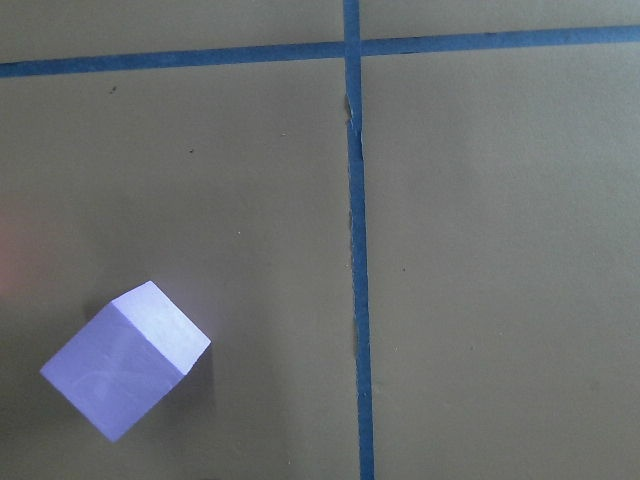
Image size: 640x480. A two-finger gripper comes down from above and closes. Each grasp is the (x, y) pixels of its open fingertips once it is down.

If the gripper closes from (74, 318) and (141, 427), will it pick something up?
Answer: Yes

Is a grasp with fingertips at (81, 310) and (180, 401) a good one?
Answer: Yes

